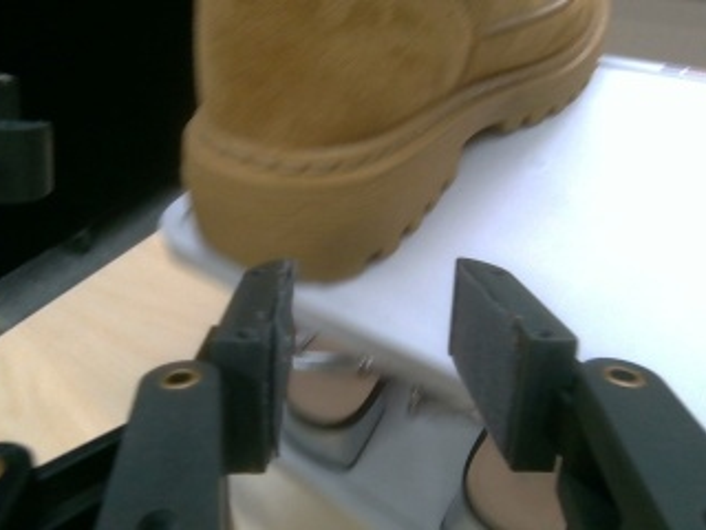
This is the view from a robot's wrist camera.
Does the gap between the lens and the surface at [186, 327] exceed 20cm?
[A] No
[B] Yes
B
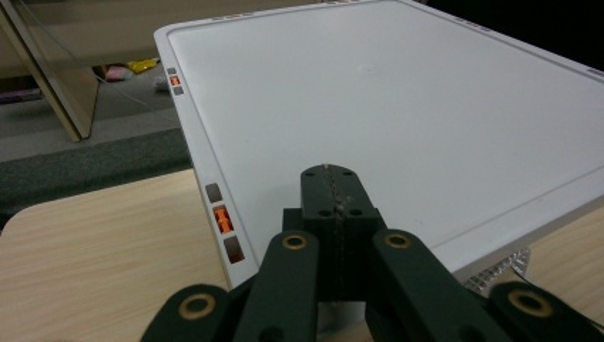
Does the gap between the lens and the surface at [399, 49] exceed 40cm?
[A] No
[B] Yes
A
